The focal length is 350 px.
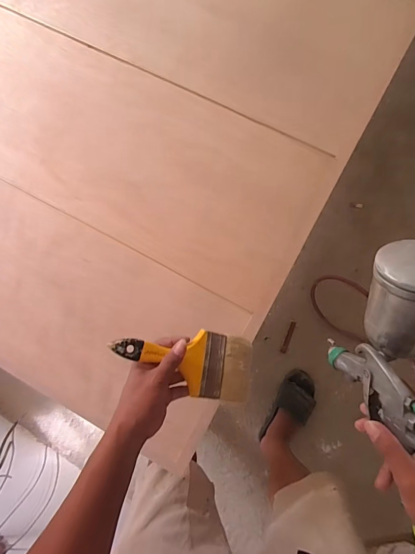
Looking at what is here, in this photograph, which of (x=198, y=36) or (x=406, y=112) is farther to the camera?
(x=406, y=112)

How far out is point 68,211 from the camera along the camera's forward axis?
2.085 ft

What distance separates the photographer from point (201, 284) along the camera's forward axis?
62.9 cm

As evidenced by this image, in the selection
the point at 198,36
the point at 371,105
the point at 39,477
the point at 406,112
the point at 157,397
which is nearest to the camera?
the point at 157,397

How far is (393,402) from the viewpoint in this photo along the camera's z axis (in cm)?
33.5

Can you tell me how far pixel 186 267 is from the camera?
633 mm

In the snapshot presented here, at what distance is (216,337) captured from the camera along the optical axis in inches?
21.10

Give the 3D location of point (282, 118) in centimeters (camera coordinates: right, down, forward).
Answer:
(13.0, -27.4, 60.1)

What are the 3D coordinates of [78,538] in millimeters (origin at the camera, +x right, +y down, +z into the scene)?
(-143, 290, 385)

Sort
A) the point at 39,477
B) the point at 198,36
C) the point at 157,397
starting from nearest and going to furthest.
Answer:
1. the point at 157,397
2. the point at 198,36
3. the point at 39,477

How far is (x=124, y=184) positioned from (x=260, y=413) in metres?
0.94

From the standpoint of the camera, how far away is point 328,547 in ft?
1.84

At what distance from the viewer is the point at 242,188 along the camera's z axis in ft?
2.00

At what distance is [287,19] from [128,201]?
415mm

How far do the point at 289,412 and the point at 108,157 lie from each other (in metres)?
0.97

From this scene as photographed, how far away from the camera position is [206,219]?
2.049 feet

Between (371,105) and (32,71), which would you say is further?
(32,71)

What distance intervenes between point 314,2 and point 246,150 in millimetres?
266

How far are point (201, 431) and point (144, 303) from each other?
0.25m

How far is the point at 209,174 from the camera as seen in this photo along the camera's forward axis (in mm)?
621

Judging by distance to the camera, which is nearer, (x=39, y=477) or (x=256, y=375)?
(x=39, y=477)

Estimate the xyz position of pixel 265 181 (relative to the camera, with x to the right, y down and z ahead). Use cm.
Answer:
(10.1, -16.6, 60.4)

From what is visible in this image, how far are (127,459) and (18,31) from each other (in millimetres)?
771
